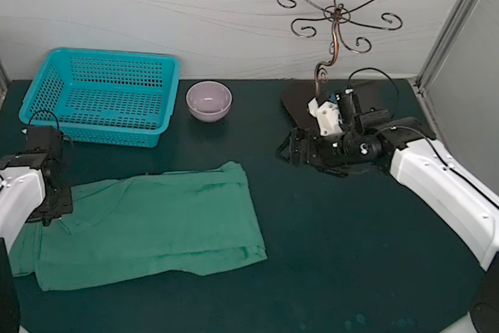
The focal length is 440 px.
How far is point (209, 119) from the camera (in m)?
1.123
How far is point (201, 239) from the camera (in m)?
0.909
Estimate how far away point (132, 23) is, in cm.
111.7
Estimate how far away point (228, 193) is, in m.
0.980
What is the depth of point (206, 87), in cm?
113.6
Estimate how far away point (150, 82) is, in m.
1.196
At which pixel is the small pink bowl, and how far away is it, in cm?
(208, 100), 114.5 cm
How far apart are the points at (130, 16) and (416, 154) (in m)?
0.766
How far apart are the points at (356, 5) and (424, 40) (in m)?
0.350
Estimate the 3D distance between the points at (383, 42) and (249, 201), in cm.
57.2
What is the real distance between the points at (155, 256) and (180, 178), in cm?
18.8
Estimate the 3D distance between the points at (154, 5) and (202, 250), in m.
0.598
